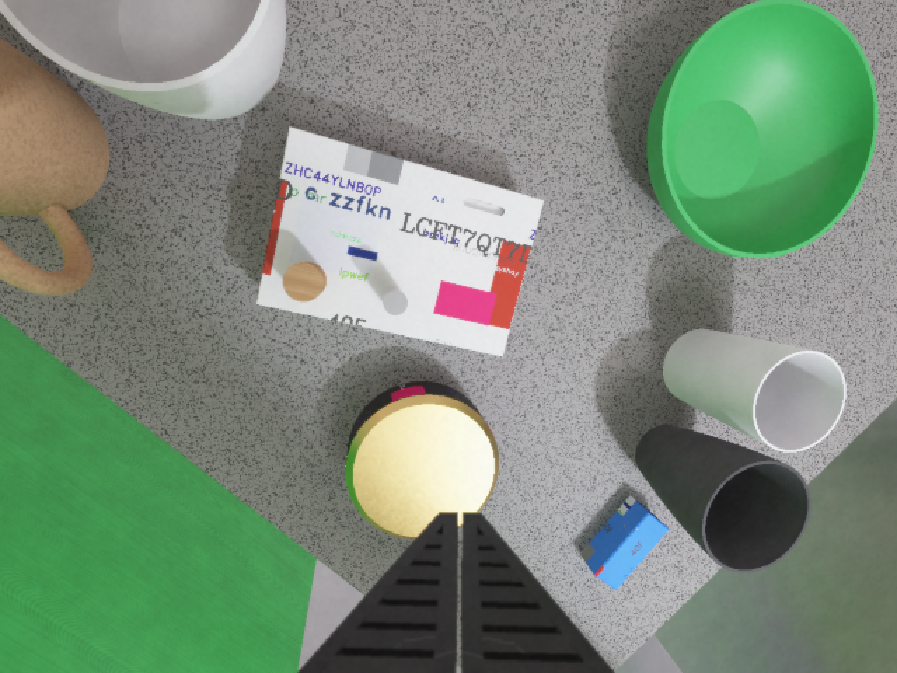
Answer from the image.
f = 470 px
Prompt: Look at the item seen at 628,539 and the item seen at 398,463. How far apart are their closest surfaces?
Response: 3.8 inches

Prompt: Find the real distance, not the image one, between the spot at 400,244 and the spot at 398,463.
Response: 4.5 inches

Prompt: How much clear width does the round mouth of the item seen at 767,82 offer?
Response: 4.8 inches

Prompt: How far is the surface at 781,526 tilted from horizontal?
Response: 86°

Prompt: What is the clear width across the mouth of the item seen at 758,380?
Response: 2.0 inches

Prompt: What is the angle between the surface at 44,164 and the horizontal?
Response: 87°

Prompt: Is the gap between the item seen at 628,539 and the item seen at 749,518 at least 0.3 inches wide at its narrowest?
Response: Yes

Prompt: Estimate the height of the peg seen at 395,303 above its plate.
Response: 1.0 inches

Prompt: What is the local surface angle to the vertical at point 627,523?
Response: 1°

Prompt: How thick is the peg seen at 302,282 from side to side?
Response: 0.7 inches

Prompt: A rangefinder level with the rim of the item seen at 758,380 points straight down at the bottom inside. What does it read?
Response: 2.9 inches

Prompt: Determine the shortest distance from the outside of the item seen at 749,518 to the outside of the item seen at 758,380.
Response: 0.2 inches

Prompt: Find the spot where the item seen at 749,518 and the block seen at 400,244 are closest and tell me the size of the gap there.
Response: 4.7 inches

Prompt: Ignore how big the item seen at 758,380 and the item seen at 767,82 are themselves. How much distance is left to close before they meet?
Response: 1.8 inches

